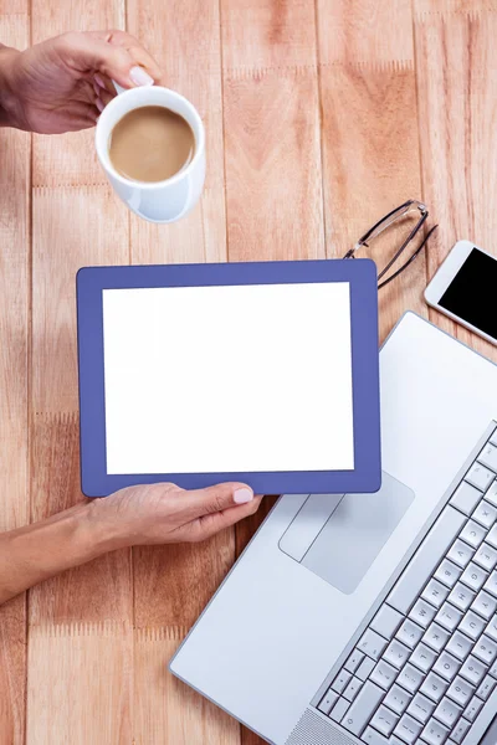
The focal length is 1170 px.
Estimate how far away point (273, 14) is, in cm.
109.7
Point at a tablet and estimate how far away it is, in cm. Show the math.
Location: (229, 376)
Endpoints: (80, 374), (378, 376)
Size in pixels = √((378 - 80)² + (376 - 374)²) = 298 px
Real size ≈ 24.3 cm
Distance from the camera = focal length · real size / size in pixels = 1170 · 24.3 / 298 = 95.4 cm
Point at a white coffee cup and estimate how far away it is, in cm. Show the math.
Location: (154, 191)
Endpoints: (134, 88), (173, 221)
Size in pixels = √((173 - 134)² + (221 - 88)²) = 139 px
Real size ≈ 10.2 cm
Distance from the camera = focal length · real size / size in pixels = 1170 · 10.2 / 139 = 85.9 cm
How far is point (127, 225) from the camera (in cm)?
108.6
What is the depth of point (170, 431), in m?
0.95
